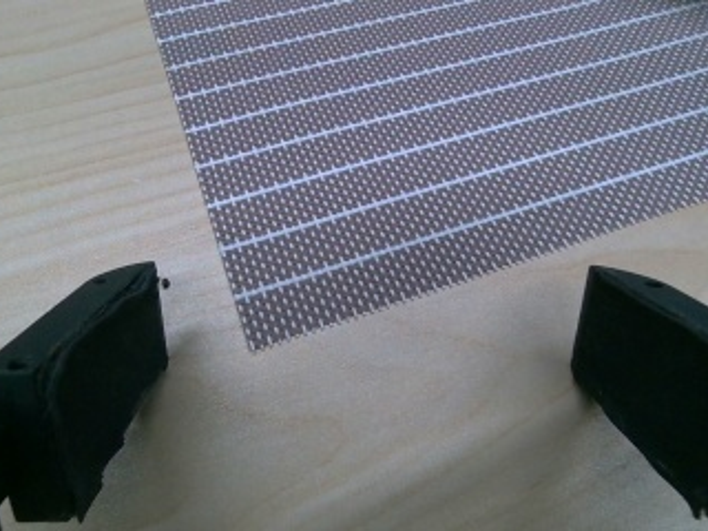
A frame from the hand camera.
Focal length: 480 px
[INFO] point [209, 167] camera depth (centimetres): 12.0
[INFO] point [32, 182] camera depth (centimetres): 11.6
[INFO] point [408, 496] camera depth (centimetres): 8.8
[INFO] point [412, 330] camera depth (centimetres): 10.3
[INFO] point [430, 293] camera depth (centimetres): 10.7
[INFO] point [306, 472] camera depth (centimetres): 8.9
[INFO] point [450, 284] depth estimate (centimetres): 10.8
[INFO] measured distance point [412, 330] to point [408, 496] (centimetres): 3.2
